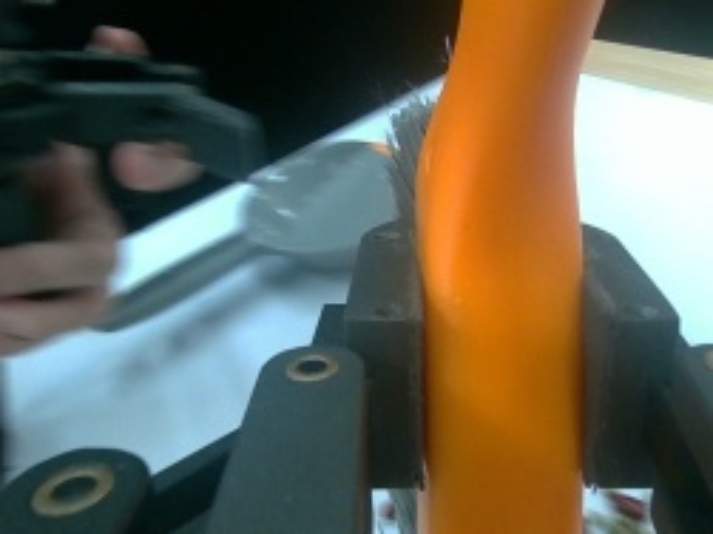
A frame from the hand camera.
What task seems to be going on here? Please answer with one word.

Sweeping

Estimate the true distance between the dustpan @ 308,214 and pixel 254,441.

40.3 cm.

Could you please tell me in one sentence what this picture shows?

A gripper holds an orange handle with dark bristles behind it, while a hand working another dark gripper is near a grey, dustpan-like object over a white surface.

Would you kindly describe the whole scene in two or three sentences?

In the foreground, the dark jaws of a gripper are closed around a smooth orange handle, with dark bristles showing behind it. To the left, a blurry hand is working a second dark device beside a grey, scoop-like object with a handle. Below them is a white surface with a light wooden-looking edge at the upper right, and a few small reddish and pale shapes are partly visible at the bottom.

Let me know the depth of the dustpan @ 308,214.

46.1 cm.

